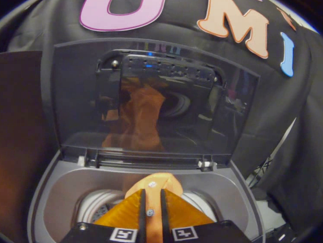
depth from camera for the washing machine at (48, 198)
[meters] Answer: ~0.112 m.
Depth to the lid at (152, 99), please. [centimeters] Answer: ~20.0 cm.
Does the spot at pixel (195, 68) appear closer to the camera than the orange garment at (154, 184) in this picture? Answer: No.
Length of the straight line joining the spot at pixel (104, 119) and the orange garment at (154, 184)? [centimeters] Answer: ~12.7 cm.
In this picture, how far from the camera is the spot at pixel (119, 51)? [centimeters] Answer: ~15.9 cm.
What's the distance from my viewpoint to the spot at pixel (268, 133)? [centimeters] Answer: ~59.5 cm.
